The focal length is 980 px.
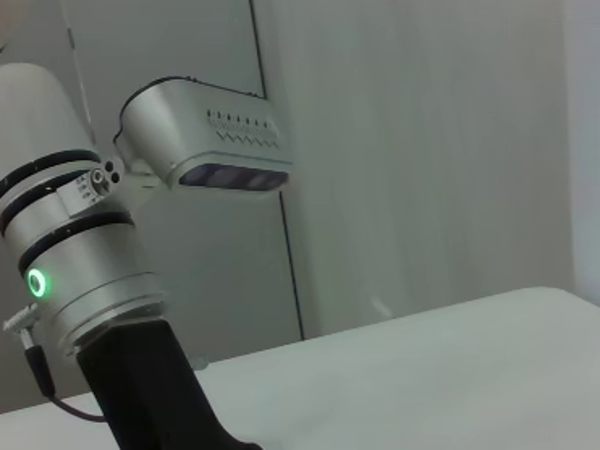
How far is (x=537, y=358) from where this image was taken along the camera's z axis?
0.741 meters

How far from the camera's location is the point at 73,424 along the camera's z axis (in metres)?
0.715

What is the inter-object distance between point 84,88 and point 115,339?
68.36 inches

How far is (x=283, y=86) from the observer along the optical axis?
196.9 centimetres

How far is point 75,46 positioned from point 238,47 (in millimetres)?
335

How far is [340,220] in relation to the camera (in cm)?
181.5

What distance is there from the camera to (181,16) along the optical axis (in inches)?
80.84

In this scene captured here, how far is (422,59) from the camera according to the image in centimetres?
134.1

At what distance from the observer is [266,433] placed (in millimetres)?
670

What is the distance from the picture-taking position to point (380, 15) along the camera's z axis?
4.729 ft

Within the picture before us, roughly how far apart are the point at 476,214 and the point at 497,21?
26.4cm

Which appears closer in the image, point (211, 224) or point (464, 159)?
point (464, 159)

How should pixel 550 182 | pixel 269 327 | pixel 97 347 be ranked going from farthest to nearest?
pixel 269 327, pixel 550 182, pixel 97 347

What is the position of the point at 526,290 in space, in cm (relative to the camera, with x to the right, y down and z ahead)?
(20.3, 5.9, 88.0)

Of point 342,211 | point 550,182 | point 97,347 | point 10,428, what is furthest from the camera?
point 342,211

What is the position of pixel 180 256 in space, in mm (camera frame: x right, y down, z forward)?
(-264, 70, 2153)

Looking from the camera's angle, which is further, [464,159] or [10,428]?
[464,159]

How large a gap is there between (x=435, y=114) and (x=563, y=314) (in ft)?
1.869

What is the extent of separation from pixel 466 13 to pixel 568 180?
42.0 cm

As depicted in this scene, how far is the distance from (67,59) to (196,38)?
27.0 cm

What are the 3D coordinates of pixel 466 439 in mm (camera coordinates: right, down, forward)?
(108, 140, 633)

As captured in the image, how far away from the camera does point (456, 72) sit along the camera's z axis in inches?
49.26

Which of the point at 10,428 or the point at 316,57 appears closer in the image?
the point at 10,428
